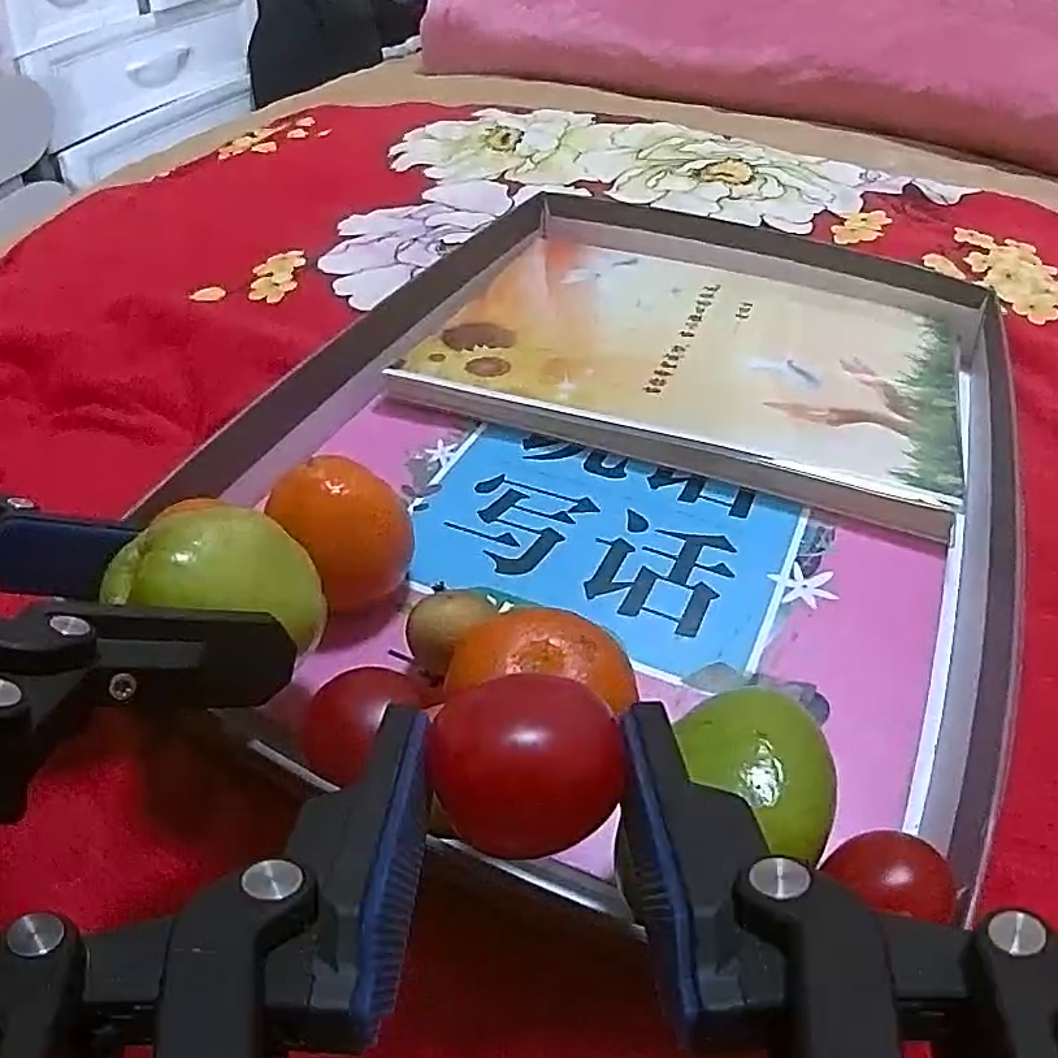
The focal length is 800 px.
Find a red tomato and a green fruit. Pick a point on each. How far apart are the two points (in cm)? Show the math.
Red tomato: pixel (527, 751), depth ≈ 10.2 cm
Green fruit: pixel (758, 746), depth ≈ 13.6 cm
Gap in the image plane ≈ 4.3 cm
Depth gap = 13.6 - 10.2 = 3.4 cm
Distance = sqrt(gap in the image plane^2 + depth gap^2) = sqrt(4.3^2 + 3.4^2) = 5.5 cm
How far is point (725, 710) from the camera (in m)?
0.147
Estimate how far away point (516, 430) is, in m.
0.272
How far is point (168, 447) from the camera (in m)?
0.298
